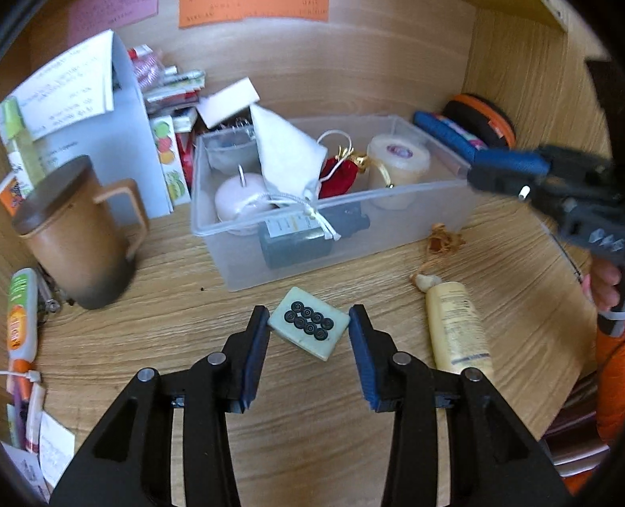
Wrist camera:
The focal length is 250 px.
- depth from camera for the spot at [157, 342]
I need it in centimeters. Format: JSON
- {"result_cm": 15.3}
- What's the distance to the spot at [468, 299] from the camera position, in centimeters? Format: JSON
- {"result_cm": 16.3}
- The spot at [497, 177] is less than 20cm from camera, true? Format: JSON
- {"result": true}
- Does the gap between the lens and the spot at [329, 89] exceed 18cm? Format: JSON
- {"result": true}
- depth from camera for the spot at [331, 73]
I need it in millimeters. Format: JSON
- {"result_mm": 305}
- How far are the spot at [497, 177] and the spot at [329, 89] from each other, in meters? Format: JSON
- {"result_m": 0.313}
